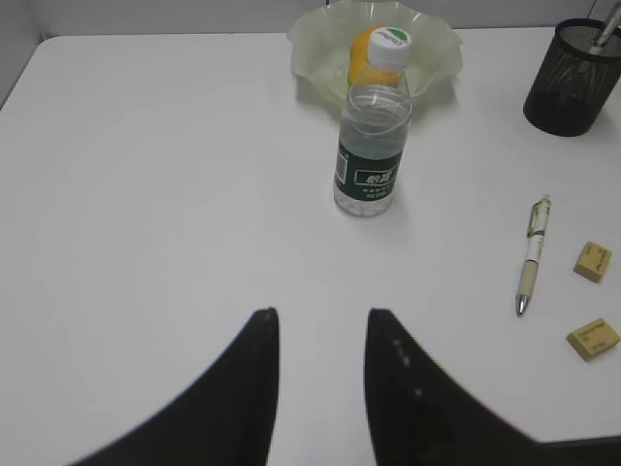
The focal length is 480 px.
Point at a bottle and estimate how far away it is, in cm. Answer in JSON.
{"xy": [378, 109], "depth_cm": 36.6}
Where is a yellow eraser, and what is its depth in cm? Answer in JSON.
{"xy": [596, 337], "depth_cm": 36.3}
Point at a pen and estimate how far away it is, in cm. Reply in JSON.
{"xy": [539, 213], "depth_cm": 44.8}
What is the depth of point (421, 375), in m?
0.086
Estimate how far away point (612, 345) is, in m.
0.360
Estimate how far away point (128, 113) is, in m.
0.551
